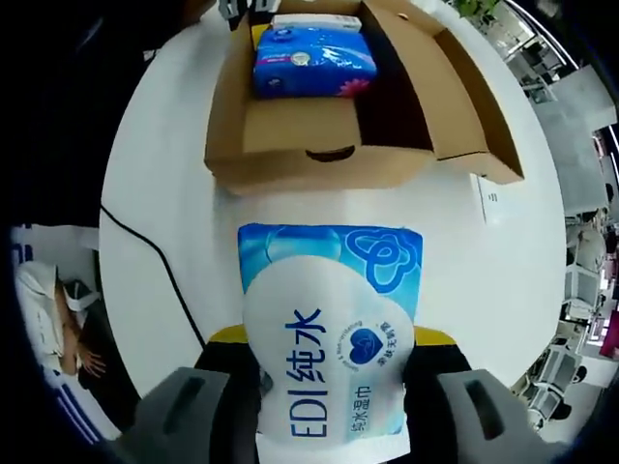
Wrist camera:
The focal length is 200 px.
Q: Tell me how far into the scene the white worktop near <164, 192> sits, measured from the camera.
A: It's about 0.180 meters away.
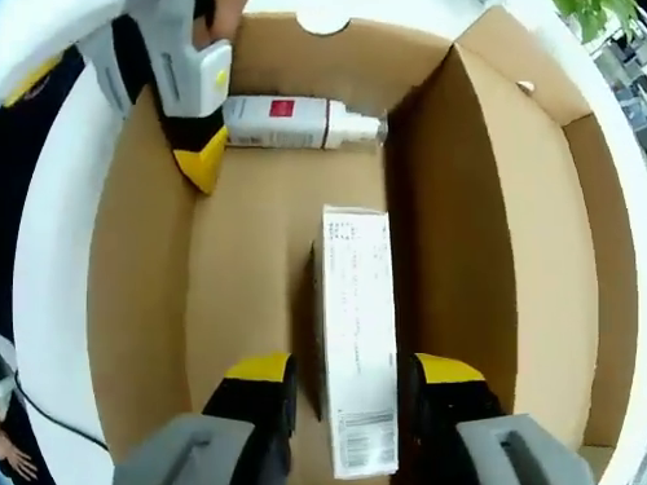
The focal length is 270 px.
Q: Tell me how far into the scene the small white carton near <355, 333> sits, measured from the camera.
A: It's about 0.102 meters away.
